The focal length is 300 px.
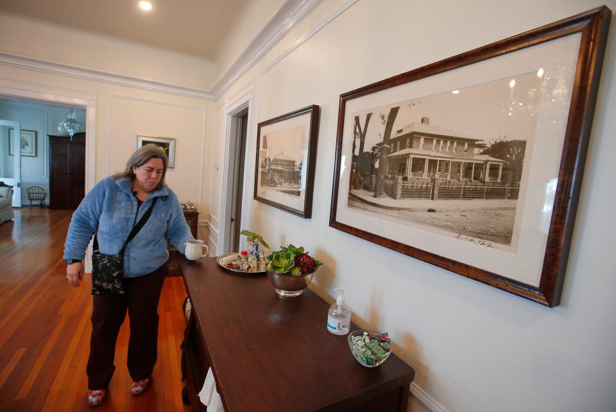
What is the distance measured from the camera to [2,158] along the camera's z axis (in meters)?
7.68

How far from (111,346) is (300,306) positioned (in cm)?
124

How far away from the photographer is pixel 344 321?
1.12 metres

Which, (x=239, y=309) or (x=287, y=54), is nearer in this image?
(x=239, y=309)

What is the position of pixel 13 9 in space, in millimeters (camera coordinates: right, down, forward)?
(-2989, -1995, 3053)

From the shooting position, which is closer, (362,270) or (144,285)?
(362,270)

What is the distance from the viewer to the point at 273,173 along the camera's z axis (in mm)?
2020

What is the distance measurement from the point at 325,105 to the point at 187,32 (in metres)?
2.62

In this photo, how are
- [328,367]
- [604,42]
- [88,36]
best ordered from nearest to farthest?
[604,42] < [328,367] < [88,36]

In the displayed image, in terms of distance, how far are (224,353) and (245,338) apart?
4.0 inches

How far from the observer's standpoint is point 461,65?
0.85 metres

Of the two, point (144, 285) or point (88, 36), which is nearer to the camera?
point (144, 285)

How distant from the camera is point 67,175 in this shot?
800cm

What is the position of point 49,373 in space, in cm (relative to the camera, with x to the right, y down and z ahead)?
(-168, 109, 195)

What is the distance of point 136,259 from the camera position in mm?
1678

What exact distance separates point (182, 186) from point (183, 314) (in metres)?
1.92

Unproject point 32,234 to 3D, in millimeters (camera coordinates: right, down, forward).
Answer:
(-4844, 508, 5281)

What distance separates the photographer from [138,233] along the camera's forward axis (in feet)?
5.49

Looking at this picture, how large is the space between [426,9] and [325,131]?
0.66 meters

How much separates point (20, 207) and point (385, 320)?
33.9 feet

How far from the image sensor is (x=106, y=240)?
1.62 metres

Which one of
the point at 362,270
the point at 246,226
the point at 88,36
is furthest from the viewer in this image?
the point at 88,36

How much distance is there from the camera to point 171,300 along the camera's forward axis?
125 inches
